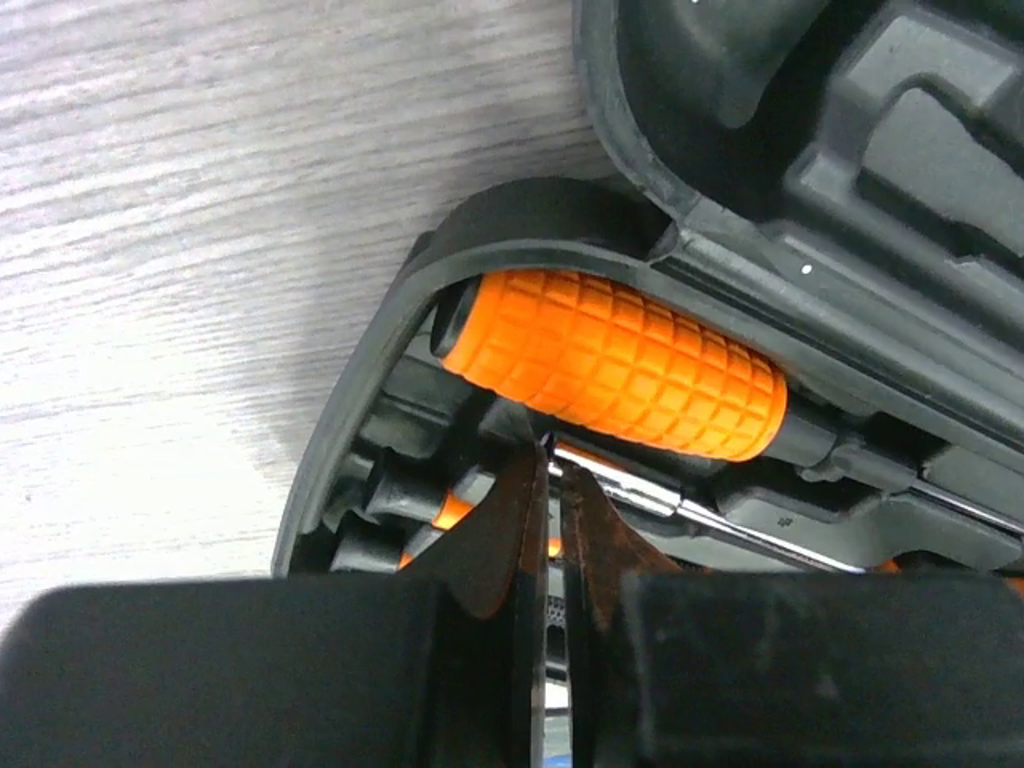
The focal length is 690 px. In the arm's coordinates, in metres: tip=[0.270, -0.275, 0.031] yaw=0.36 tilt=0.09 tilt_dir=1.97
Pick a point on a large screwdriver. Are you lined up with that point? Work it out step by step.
Large screwdriver: pixel (551, 336)
Spot straight below the gripper: (559, 391)
Error right in the picture ~ 0.000 m
Error up in the picture ~ 0.047 m
Picture right, in the arm's axes = (cos(yaw), sin(yaw)) = (cos(0.36), sin(0.36)) = (0.936, 0.352)
Picture up, in the arm's axes = (-sin(yaw), cos(yaw)) = (-0.352, 0.936)
Move = error right * picture right + error up * picture up = 0.000 * (0.936, 0.352) + 0.047 * (-0.352, 0.936) = (-0.017, 0.044) m
New position = tip + move = (0.270, -0.275) + (-0.017, 0.044) = (0.253, -0.231) m
Length of the move = sqrt((-0.017)**2 + 0.044**2) = 0.047 m
Lined up (within 0.02 m)? 0.047 >= 0.02, so no
